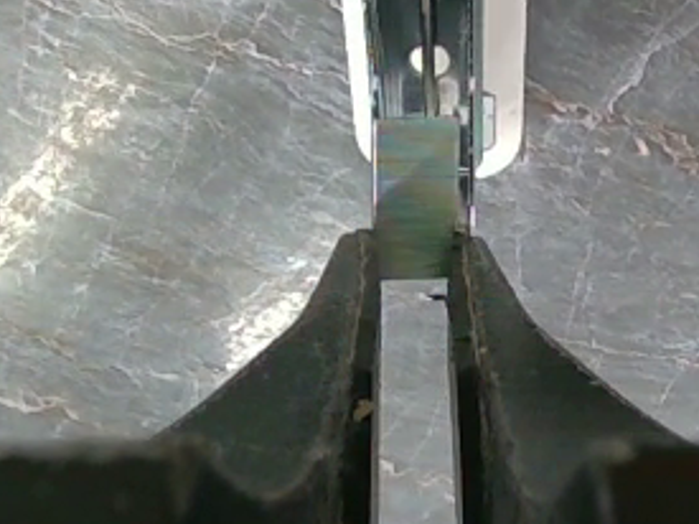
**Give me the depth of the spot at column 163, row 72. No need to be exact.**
~18 cm

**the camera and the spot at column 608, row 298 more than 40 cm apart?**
no

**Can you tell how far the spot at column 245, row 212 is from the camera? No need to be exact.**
~21 cm

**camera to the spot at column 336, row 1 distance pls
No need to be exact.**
~17 cm

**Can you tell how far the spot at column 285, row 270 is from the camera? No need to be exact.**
~22 cm

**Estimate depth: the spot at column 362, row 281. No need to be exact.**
~12 cm

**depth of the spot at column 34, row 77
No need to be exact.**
~19 cm

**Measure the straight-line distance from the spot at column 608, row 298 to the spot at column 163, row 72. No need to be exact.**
~10 cm

